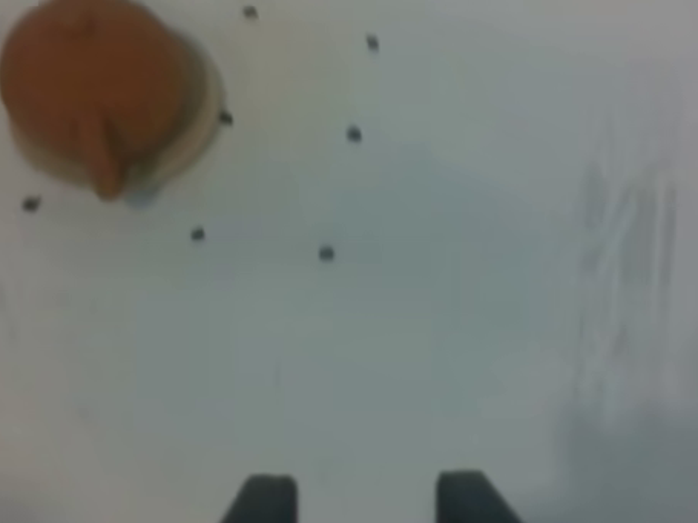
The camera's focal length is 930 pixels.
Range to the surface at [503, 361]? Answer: Approx. 43.9 cm
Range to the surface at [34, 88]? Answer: Approx. 44.7 cm
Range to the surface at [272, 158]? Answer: Approx. 48.1 cm
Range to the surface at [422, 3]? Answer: Approx. 53.0 cm
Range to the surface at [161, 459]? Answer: Approx. 41.8 cm
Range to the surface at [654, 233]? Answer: Approx. 46.9 cm
